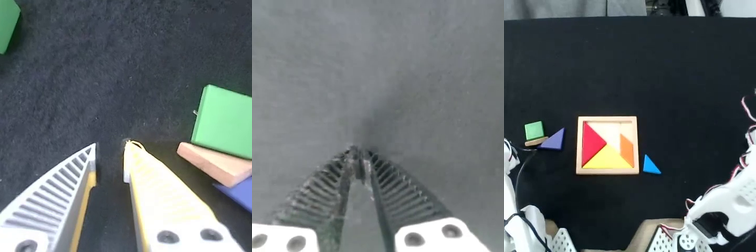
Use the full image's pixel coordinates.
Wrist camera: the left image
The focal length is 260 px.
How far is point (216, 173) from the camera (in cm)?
13.9
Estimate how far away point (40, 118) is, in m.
0.15
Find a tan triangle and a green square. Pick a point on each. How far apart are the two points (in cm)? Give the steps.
Tan triangle: at (219, 165), depth ≈ 13.9 cm
Green square: at (228, 121), depth ≈ 14.4 cm
Gap across the image ≈ 2.4 cm
Depth gap = 14.4 − 13.9 = 0.5 cm
Total distance = √(gap across the image² + depth gap²) = √(2.4² + 0.5²) = 2.5 cm
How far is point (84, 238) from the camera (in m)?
0.14
